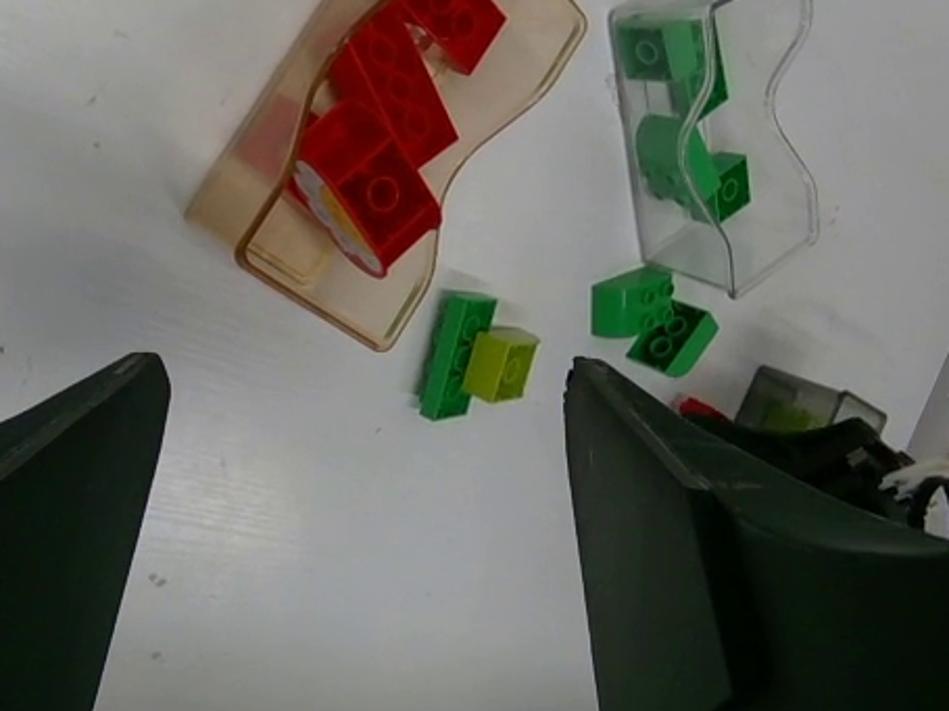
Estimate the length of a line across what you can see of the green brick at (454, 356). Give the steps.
Real size: about 6.7 cm
Endpoints: (437, 420), (473, 292)
Size in pixels = sqrt((473 - 437)^2 + (420 - 292)^2) = 133 px
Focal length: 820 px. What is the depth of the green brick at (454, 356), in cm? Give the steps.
Distance = focal length * real size / size in pixels = 820 * 6.7 / 133 = 41.3 cm
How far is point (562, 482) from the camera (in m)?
0.506
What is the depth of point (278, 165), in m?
0.290
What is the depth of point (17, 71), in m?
0.282
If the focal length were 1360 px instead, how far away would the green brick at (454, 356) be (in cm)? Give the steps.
Distance = focal length * real size / size in pixels = 1360 * 6.7 / 133 = 68.5 cm
